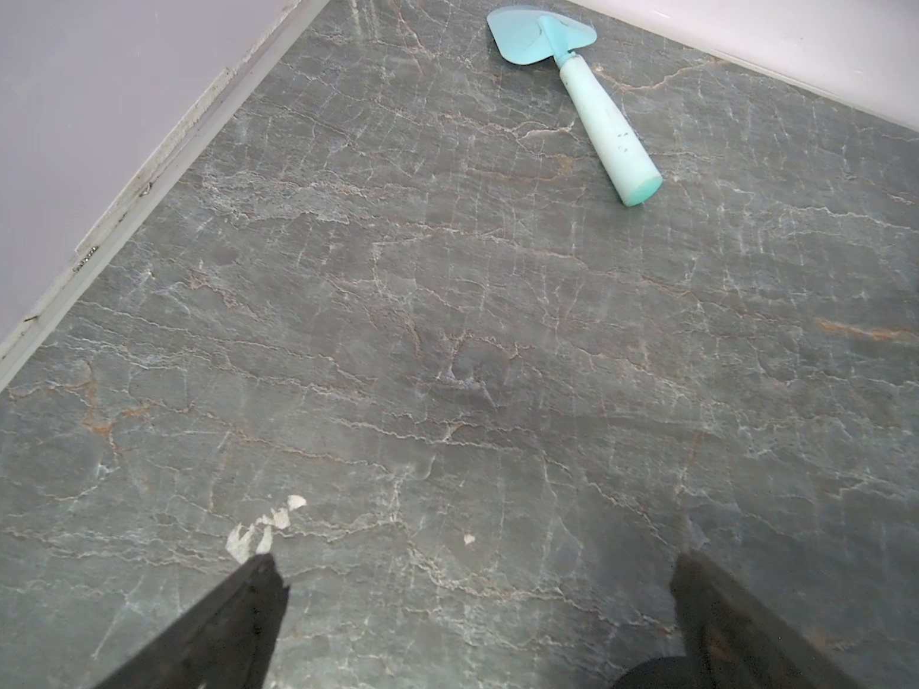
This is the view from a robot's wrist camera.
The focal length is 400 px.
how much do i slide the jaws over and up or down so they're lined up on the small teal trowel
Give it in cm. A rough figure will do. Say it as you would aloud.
five centimetres right and fifteen centimetres up
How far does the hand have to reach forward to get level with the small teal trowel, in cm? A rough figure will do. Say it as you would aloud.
twenty-nine centimetres
